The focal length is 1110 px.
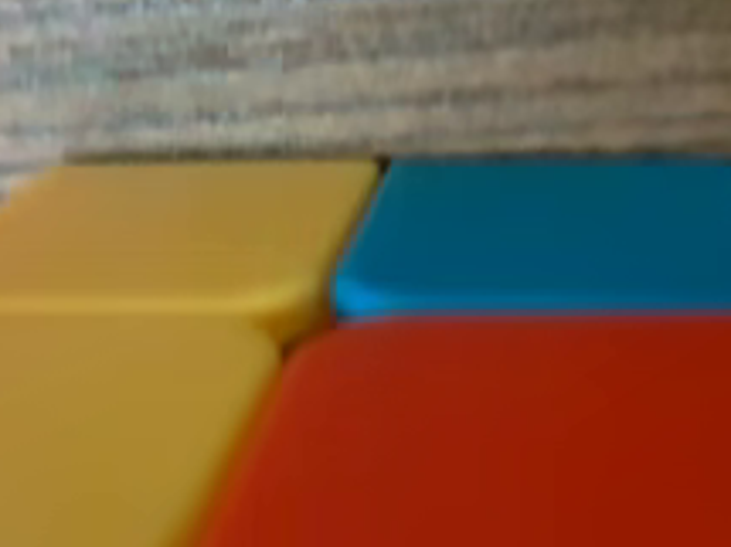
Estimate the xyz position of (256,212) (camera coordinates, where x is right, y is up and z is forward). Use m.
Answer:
(-0.007, 0.004, 0.074)

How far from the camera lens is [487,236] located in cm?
6.8

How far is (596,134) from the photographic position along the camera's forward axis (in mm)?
75

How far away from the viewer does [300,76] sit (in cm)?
7.8

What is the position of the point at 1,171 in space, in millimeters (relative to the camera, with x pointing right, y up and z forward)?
(-26, 7, 85)

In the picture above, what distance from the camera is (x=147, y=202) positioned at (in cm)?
7.7

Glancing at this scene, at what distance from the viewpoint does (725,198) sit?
0.226ft

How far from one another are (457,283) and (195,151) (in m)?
0.027

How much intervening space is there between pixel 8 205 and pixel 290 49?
0.84 inches

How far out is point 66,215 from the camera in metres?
0.076

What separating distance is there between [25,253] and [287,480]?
1.19 inches

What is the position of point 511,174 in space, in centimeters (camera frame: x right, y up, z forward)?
(1.0, 0.7, 7.5)

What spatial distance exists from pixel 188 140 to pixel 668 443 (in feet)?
0.148

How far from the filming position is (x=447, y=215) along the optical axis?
71mm

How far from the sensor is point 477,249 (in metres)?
0.066

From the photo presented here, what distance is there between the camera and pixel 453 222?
0.229 feet
